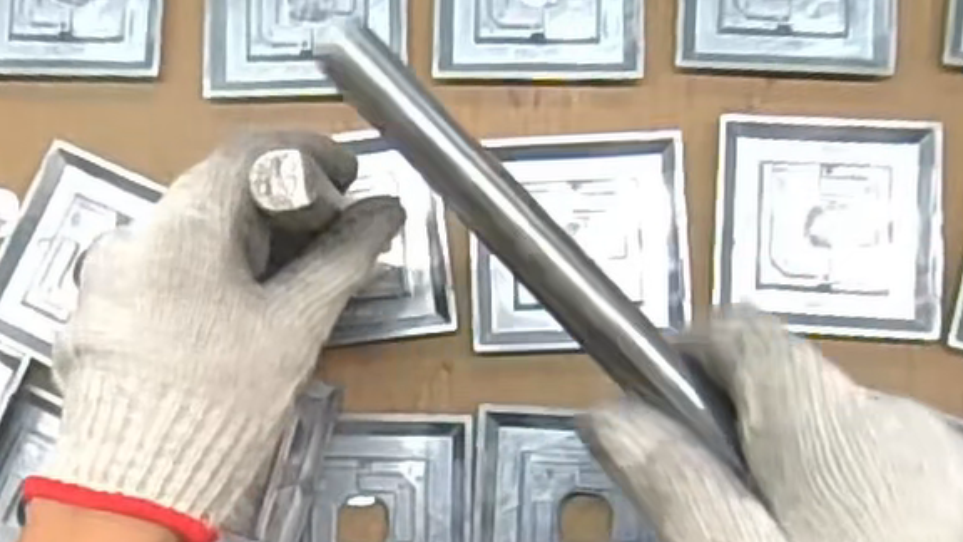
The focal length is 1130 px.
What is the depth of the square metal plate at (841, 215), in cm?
47.5
